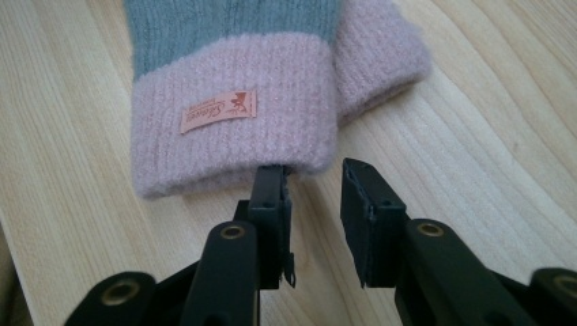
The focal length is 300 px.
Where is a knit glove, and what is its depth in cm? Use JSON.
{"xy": [234, 88], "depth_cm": 11.1}
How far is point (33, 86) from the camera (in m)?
0.153
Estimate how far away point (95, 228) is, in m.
0.136
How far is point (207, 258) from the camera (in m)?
0.060
